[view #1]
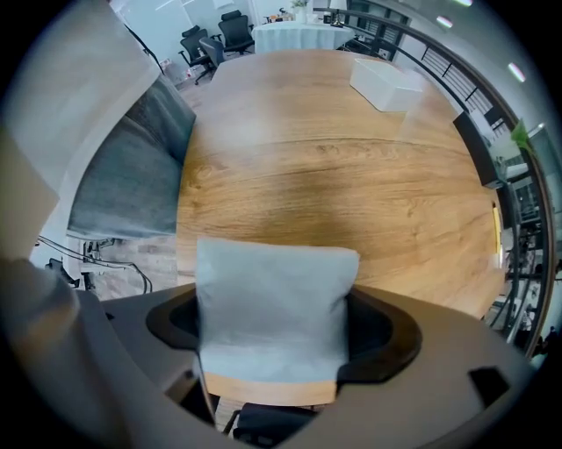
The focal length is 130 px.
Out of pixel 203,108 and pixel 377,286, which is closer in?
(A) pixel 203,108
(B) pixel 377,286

B

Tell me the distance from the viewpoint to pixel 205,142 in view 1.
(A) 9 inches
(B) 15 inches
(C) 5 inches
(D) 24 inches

A

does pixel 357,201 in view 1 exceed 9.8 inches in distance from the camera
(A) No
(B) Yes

A

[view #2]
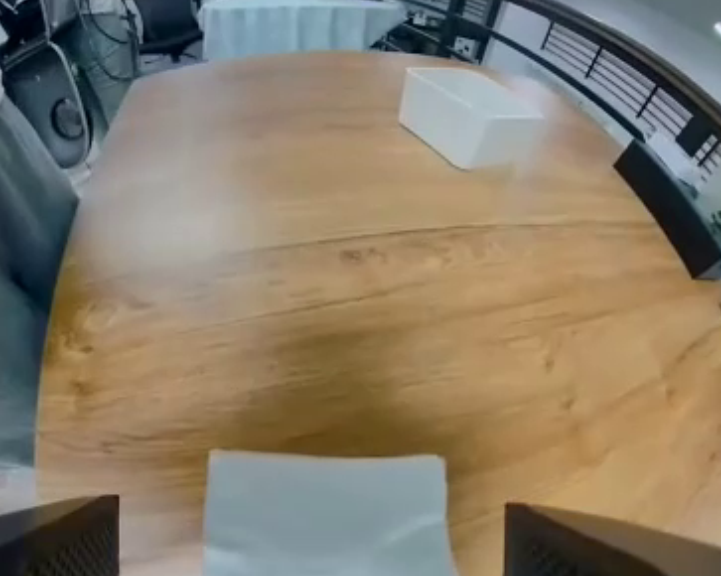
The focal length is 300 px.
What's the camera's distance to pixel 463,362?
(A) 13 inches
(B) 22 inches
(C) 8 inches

C

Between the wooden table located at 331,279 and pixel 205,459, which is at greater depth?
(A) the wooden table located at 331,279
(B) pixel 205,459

A

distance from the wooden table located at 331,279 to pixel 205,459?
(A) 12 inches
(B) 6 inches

B

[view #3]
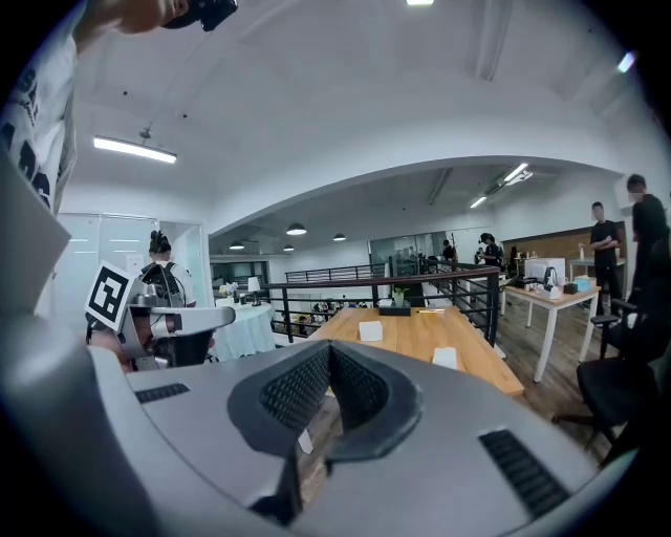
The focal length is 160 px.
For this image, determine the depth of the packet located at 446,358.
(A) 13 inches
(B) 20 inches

B

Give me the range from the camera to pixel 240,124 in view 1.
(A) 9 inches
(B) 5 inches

A

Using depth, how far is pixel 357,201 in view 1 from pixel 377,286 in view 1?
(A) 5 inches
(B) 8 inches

A

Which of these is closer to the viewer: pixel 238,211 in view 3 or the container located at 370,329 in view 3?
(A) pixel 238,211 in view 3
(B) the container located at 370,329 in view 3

B

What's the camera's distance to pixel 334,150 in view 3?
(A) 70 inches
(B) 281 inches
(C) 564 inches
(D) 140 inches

A

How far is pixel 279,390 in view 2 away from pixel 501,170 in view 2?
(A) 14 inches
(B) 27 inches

A

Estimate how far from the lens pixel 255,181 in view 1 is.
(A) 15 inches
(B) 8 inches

B

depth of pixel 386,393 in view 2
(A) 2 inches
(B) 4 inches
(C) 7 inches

C

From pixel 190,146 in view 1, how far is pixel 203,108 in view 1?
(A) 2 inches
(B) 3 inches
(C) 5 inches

C

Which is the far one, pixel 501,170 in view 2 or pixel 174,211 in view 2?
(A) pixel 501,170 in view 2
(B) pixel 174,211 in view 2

A

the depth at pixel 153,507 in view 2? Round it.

5 inches

